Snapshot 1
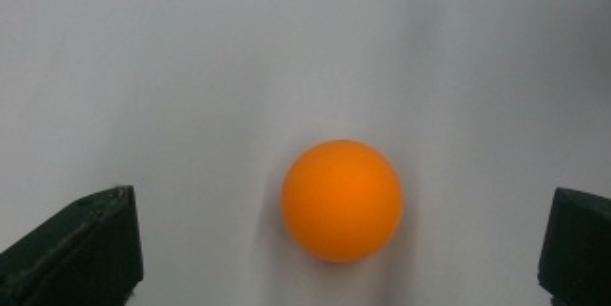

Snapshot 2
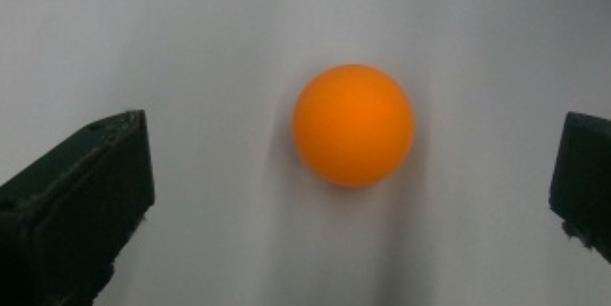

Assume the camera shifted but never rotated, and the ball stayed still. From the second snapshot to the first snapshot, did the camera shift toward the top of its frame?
Yes
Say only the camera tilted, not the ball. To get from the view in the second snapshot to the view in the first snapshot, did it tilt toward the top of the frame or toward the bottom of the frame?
Toward the top of the frame
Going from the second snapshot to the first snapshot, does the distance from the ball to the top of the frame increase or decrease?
Increase
